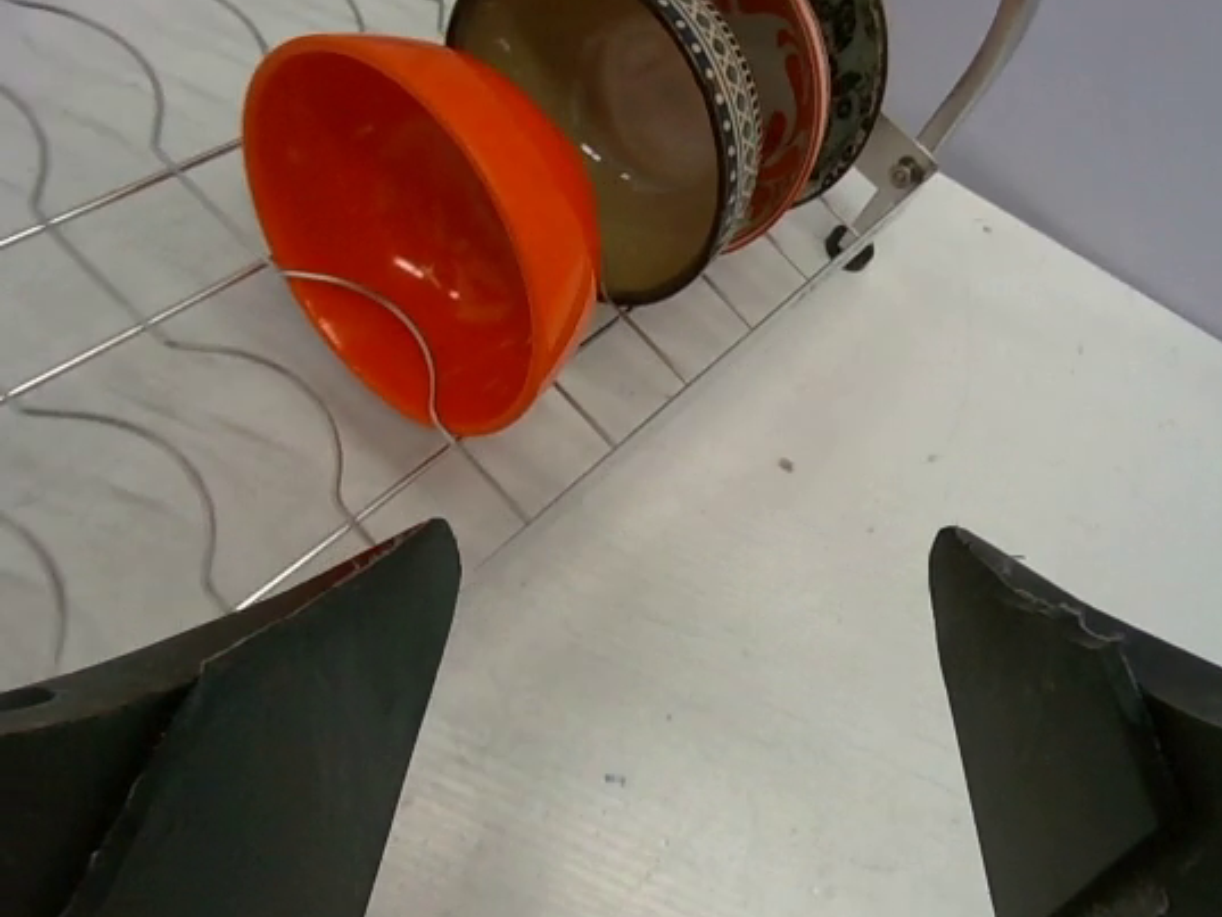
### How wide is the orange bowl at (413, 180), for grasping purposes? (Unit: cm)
Close to 10.6 cm.

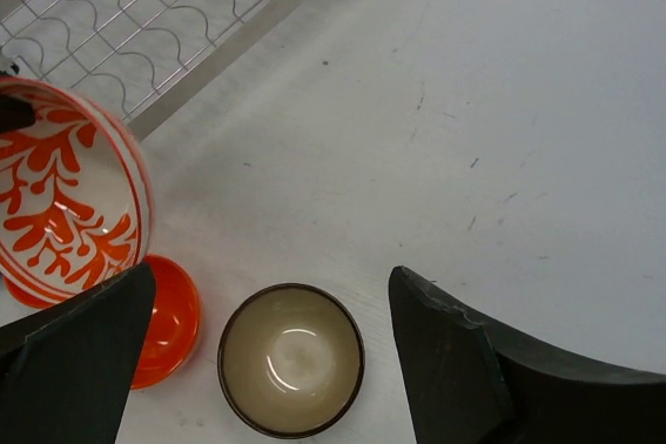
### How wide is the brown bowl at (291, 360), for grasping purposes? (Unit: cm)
Close to 11.0 cm.

